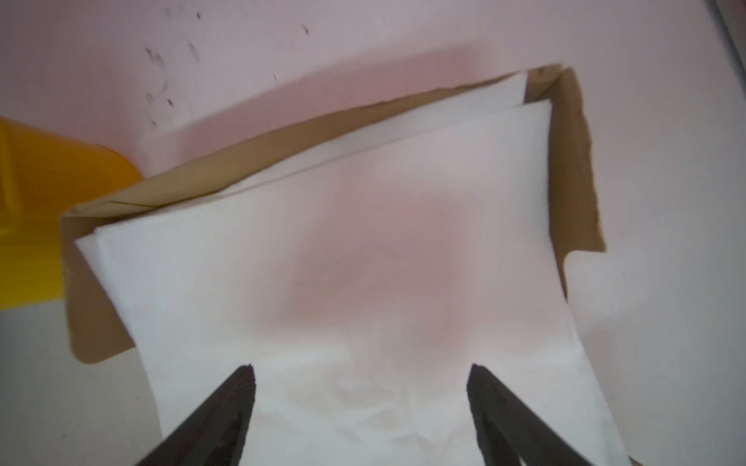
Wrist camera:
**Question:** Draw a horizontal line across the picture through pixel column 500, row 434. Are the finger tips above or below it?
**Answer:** above

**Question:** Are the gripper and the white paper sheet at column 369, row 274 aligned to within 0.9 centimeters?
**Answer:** no

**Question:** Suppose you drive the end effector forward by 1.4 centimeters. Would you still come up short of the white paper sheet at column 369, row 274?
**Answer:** yes

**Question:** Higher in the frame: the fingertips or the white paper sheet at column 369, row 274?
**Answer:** the white paper sheet at column 369, row 274

